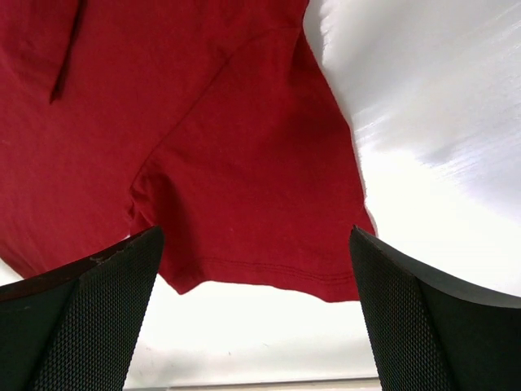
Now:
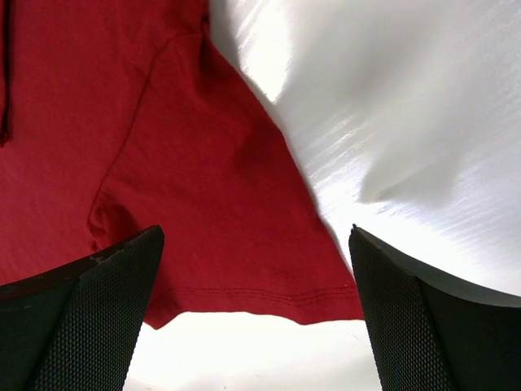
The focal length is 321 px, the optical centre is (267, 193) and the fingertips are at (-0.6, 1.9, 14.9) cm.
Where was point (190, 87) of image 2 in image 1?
[275, 75]
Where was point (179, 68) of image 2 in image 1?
[269, 57]
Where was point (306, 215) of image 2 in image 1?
[354, 202]
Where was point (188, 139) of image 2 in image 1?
[253, 121]
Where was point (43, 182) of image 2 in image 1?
[87, 142]
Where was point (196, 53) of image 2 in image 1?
[293, 46]
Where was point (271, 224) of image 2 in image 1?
[317, 207]
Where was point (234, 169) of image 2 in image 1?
[293, 153]
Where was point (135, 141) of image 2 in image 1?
[196, 116]
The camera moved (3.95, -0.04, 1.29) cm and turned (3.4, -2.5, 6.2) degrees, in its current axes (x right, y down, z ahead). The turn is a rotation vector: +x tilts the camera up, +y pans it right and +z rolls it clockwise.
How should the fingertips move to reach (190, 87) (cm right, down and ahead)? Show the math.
Same point in image 1: (275, 75)
Lens distortion: small
With the camera's turn undone = (275, 75) rotated by (-3.4, 2.5, -6.2) degrees = (277, 95)
Disparity in x = 277 − 190 = 87 px
Pixels from centre = 277 − 267 = 10 px
Depth = (focal length × move right − pixels from centre × move ahead) ÷ disparity = (321 × 3.95 − 10 × 1.29) ÷ 87 = (1267.95 − 12.9) ÷ 87 = 1255.05 ÷ 87 = 14.4 cm
Right of the camera = (x − centre x) × depth ÷ focal length = (190 − 267) × 14.4 ÷ 321 = -3.5 cm
Down from the camera = (y − centre y) × depth ÷ focal length = (87 − 193) × 14.4 ÷ 321 = -4.8 cm
Offset = (right, down, depth) − fingertips = (-3.5, -4.8, 14.4) − (-0.6, 1.9, 14.9) = (-2.9, -6.7, -0.5) cm
Between the fingers? no
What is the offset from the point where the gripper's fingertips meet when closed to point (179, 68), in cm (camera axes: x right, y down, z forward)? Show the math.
Same point in image 1: (269, 57)
Lens distortion: small
With the camera's turn undone = (269, 57) rotated by (-3.4, 2.5, -6.2) degrees = (269, 79)
Disparity in x = 269 − 179 = 90 px
Pixels from centre = 269 − 267 = 2 px
Depth = (focal length × move right − pixels from centre × move ahead) ÷ disparity = (321 × 3.95 − 2 × 1.29) ÷ 90 = (1267.95 − 2.58) ÷ 90 = 1265.37 ÷ 90 = 14.1 cm
Right of the camera = (x − centre x) × depth ÷ focal length = (179 − 267) × 14.1 ÷ 321 = -3.9 cm
Down from the camera = (y − centre y) × depth ÷ focal length = (68 − 193) × 14.1 ÷ 321 = -5.5 cm
Offset = (right, down, depth) − fingertips = (-3.9, -5.5, 14.1) − (-0.6, 1.9, 14.9) = (-3.3, -7.4, -0.8) cm
Between the fingers? no
